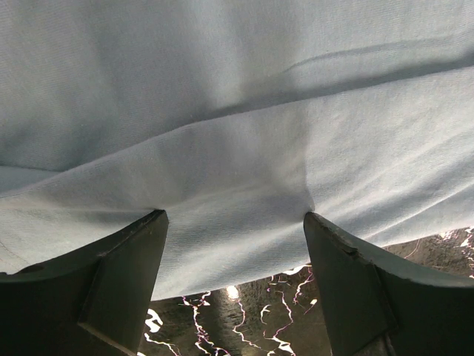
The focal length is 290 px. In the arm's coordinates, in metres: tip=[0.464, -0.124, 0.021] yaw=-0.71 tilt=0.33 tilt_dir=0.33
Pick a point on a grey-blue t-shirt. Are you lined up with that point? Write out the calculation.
Grey-blue t-shirt: pixel (244, 133)
Going straight down, the gripper lands at: (234, 218)
Offset right in the image ≈ 0.004 m
Offset up in the image ≈ 0.046 m
Image right, in the arm's axes = (cos(yaw), sin(yaw)) = (cos(-0.71), sin(-0.71)) = (0.758, -0.652)
Image up, in the arm's axes = (-sin(yaw), cos(yaw)) = (0.652, 0.758)
Move = offset right · image right + offset up · image up = 0.004 · (0.758, -0.652) + 0.046 · (0.652, 0.758) = (0.033, 0.032) m
Target = tip + move = (0.464, -0.124) + (0.033, 0.032) = (0.497, -0.092) m
Length of the move = √(0.033² + 0.032²) = 0.046 m
Lined up (within 0.02 m)? 0.046 ≥ 0.02, so no
